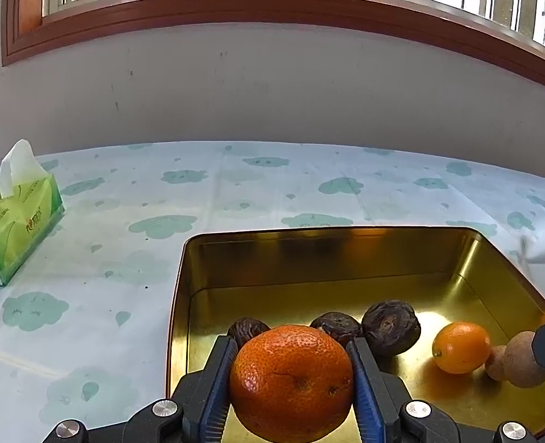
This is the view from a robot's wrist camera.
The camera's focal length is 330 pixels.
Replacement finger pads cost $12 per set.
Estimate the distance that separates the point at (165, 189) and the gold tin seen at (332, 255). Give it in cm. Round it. They're about 25 cm apart.
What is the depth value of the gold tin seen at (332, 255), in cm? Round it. 24 cm or so.
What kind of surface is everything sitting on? White tablecloth with a pale green cloud pattern
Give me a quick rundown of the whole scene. A gripper is holding an orange citrus fruit over a gold, open-topped container. Inside are some dark wrinkled round items, a small orange fruit and some tan round items. A green tissue pack sits off to the left, with a plain pale wall and wood trim behind.
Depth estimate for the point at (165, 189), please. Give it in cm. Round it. 40 cm, roughly.
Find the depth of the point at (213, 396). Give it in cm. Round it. Roughly 8 cm from the viewpoint.
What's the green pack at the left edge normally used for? It holds tissues for wiping or cleaning up.
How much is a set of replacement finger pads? $12 per set
